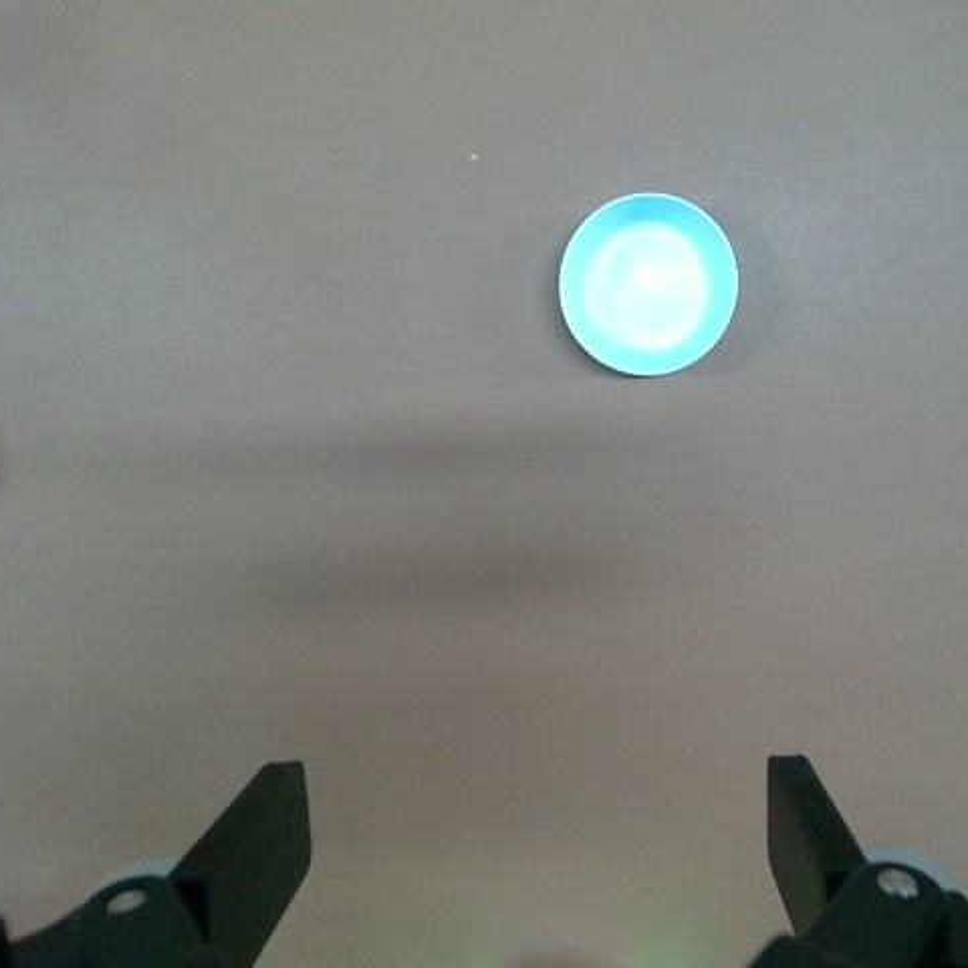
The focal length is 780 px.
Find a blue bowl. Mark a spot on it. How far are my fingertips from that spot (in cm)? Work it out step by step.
Where the fingertips would meet: at (538, 771), depth ≈ 16.4 cm
Blue bowl: at (650, 267), depth ≈ 56.0 cm
Forward = object depth − fingertip depth = 56.0 − 16.4 = 39.6 cm
Right of the fingertips ≈ 5.4 cm
Down from the fingertips ≈ -21.8 cm
Distance = √(forward² + right² + down²) = √(39.6² + 5.4² + (-21.8)²) = 45.5 cm
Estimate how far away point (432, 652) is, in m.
0.62
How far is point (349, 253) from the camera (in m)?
0.57
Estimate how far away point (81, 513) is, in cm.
61.9
